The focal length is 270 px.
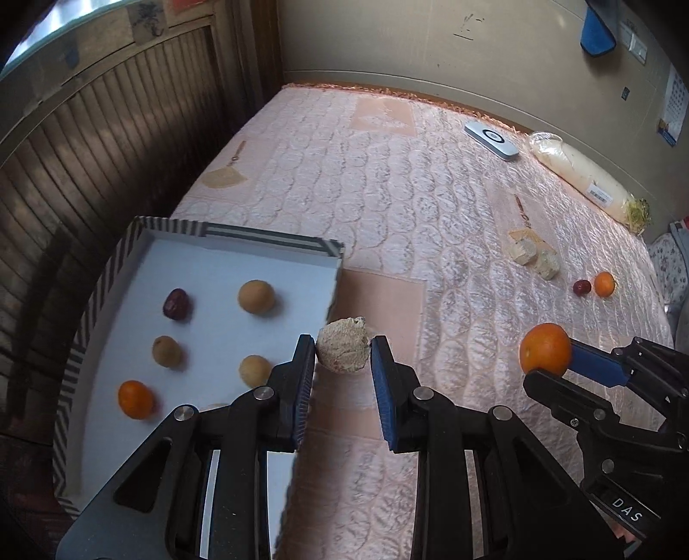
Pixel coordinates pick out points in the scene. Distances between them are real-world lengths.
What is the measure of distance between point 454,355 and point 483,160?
307 millimetres

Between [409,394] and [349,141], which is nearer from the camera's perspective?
[409,394]

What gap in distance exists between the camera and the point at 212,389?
17.3 centimetres

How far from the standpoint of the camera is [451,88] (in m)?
0.524

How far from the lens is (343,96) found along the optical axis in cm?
41.7

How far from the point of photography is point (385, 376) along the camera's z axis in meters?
0.090

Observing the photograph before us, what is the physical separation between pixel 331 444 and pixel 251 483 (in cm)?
13.4

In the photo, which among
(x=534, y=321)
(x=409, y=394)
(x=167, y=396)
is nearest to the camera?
(x=409, y=394)

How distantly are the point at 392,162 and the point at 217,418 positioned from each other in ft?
1.062

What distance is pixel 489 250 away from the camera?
0.246m

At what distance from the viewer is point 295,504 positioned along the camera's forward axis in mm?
136

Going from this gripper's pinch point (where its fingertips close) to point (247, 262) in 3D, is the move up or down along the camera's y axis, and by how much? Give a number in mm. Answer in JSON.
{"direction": "up", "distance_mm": 52}

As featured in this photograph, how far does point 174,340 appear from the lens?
178 mm

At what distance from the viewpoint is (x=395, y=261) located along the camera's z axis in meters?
0.233

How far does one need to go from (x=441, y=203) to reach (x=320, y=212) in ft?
0.446

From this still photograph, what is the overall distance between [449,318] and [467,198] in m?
0.162

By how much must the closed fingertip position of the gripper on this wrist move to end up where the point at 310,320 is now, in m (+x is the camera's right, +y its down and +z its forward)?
(-0.023, -0.005, 0.073)

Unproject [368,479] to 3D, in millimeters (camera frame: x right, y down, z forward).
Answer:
(20, 138, 147)

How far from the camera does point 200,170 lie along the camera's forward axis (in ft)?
1.486

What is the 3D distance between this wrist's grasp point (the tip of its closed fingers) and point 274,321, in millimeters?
89

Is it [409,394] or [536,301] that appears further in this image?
[536,301]

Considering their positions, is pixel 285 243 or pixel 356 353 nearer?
pixel 356 353

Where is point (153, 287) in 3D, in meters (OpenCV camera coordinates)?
(-0.183, 0.005, 0.213)

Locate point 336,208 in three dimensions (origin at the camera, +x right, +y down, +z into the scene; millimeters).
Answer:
(-4, -75, 265)

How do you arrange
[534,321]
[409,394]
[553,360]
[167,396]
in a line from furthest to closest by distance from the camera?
[534,321] > [167,396] > [553,360] > [409,394]

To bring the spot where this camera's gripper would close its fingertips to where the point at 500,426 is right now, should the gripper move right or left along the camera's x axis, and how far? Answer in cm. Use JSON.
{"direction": "right", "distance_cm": 4.8}

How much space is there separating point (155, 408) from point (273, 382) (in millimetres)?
162
